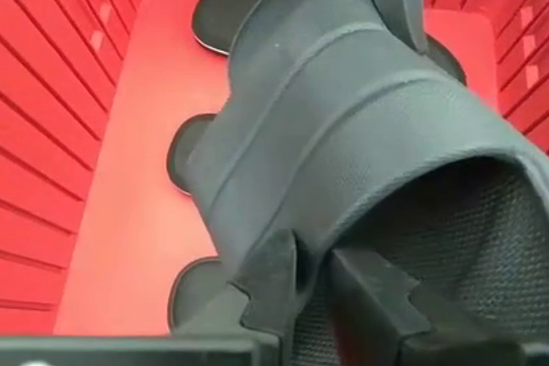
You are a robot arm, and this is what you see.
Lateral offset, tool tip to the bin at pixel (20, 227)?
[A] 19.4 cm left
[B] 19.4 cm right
A
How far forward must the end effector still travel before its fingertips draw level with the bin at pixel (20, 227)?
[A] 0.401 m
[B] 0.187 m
B
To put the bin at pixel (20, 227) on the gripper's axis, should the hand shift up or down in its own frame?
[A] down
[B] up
A
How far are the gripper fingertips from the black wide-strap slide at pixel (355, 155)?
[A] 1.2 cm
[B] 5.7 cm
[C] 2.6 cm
C
